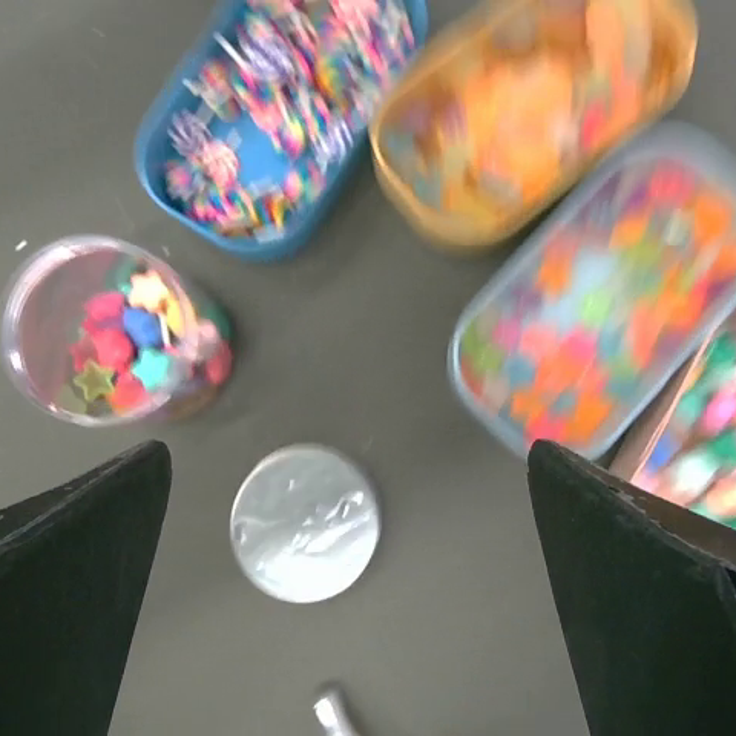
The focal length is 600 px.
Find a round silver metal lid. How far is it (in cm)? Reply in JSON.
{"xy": [304, 514], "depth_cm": 35.4}
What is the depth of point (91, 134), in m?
0.375
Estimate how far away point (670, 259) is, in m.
0.348
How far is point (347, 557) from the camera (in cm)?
34.8
